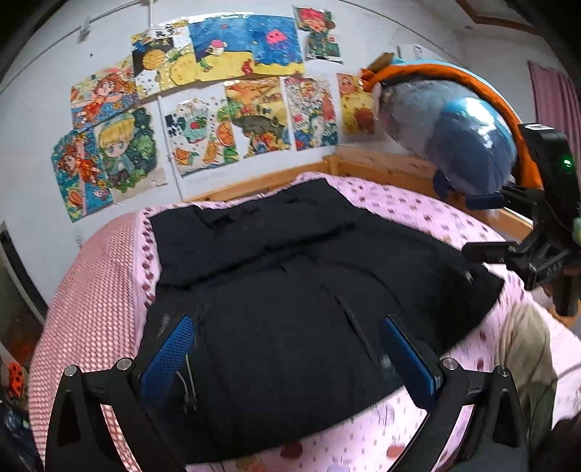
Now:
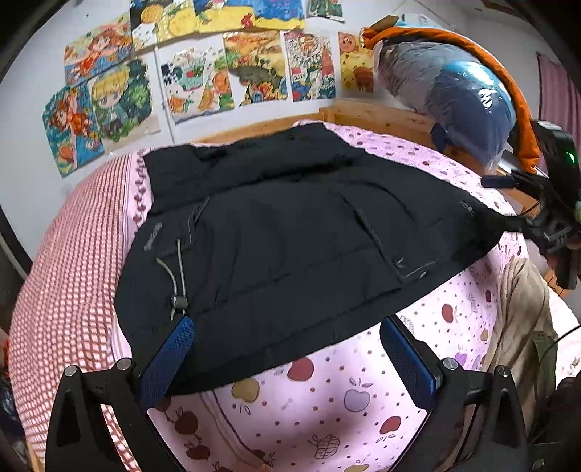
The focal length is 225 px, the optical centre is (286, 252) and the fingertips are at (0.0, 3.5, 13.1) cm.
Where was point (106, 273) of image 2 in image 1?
[120, 347]
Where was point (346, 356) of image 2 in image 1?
[330, 440]
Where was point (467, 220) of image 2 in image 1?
[464, 289]
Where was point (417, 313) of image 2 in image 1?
[400, 400]
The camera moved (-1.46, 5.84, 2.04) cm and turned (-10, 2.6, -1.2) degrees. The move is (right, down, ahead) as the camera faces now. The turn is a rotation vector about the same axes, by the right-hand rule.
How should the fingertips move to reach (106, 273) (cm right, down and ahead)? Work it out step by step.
In image 1: (120, 347)
Lens distortion: too large to triangulate
Estimated depth: about 20.8 cm
Right of the camera: about -22.1 cm
Down from the camera: about 2.6 cm
From the fingertips = (right, down, depth) - fingertips = (-22.1, 2.6, 20.8) - (0.0, 3.5, 13.1) = (-22.1, -0.9, 7.7) cm
If I closed now, would that point be between the fingertips? no
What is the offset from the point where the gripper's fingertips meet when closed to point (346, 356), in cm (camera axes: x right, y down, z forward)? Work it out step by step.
In image 1: (330, 440)
Lens distortion: too large to triangulate
Estimated depth: about 13.9 cm
Right of the camera: about 4.1 cm
Down from the camera: about 7.2 cm
From the fingertips = (right, down, depth) - fingertips = (4.1, 7.2, 13.9) - (0.0, 3.5, 13.1) = (4.1, 3.7, 0.8) cm
If I closed now, would that point be between the fingertips? no
